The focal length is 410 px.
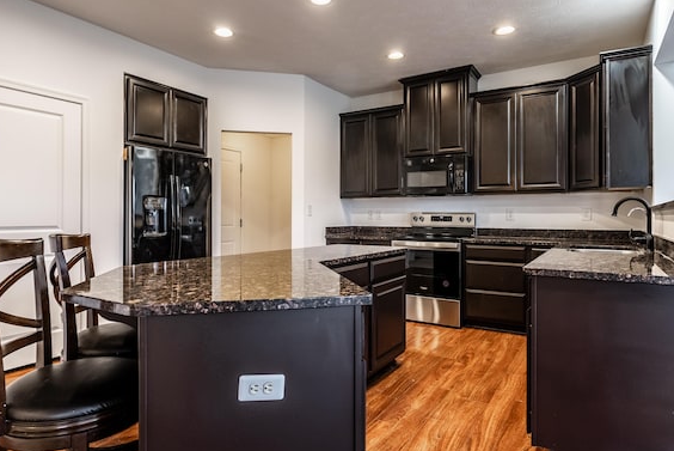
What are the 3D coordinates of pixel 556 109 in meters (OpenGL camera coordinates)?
(2.04, 1.08, -3.81)

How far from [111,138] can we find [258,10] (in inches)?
63.7

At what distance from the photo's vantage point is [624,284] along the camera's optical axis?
1615mm

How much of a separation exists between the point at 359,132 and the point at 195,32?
2252mm

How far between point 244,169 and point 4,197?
3.30 m

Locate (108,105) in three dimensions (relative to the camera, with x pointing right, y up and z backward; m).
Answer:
(-1.91, 1.00, -3.36)

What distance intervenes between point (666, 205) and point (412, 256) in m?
2.41

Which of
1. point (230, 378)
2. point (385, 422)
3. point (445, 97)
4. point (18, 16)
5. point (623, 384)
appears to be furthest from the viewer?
point (445, 97)

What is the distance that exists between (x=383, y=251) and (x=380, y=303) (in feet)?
1.11

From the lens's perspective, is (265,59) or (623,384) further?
(265,59)

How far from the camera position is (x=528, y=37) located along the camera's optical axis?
3518 millimetres

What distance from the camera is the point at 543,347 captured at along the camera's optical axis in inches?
69.7

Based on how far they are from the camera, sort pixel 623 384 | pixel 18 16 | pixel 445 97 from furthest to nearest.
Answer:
pixel 445 97 > pixel 18 16 > pixel 623 384

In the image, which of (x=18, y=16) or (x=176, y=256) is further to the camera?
(x=176, y=256)

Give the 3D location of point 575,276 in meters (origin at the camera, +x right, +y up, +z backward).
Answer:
(0.97, -0.21, -1.69)

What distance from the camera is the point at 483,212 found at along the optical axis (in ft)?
15.0

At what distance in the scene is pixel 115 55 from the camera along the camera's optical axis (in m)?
3.41

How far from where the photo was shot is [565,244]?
12.1 ft

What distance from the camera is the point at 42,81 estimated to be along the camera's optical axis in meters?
2.96

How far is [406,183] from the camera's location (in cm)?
467

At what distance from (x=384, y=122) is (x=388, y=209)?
1102mm

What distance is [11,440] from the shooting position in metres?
1.14
